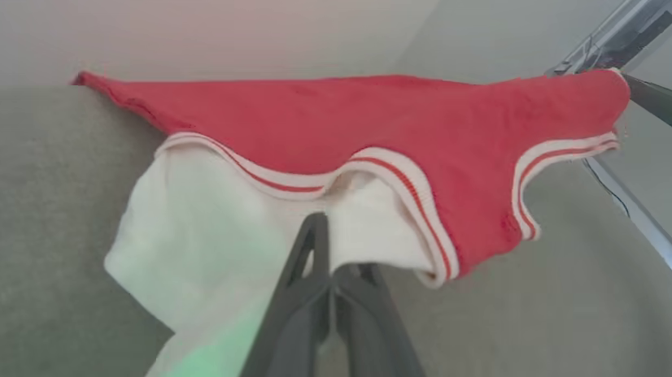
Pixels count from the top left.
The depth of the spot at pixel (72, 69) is 0.364 m.
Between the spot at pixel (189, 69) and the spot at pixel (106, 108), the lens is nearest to the spot at pixel (106, 108).
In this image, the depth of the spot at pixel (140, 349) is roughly 0.182 m.
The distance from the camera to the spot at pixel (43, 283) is 0.181 m.
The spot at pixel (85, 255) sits 0.196 m from the camera.
